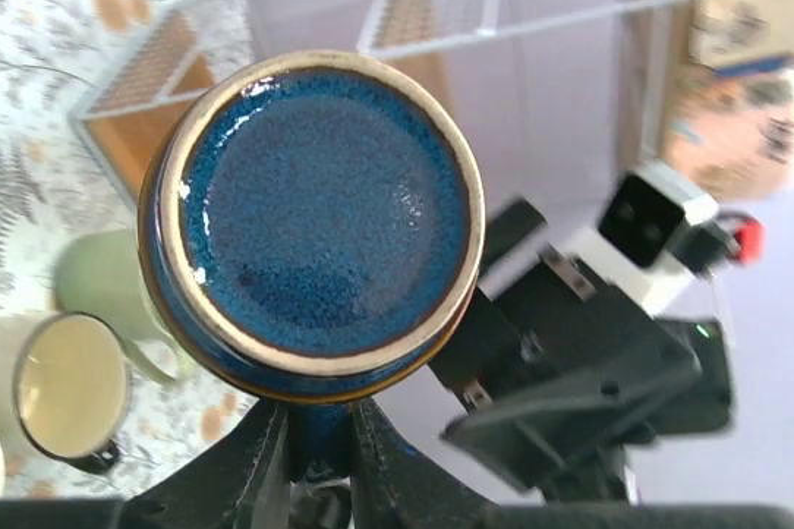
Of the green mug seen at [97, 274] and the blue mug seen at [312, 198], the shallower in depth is the blue mug.
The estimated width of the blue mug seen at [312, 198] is 2.3 inches.
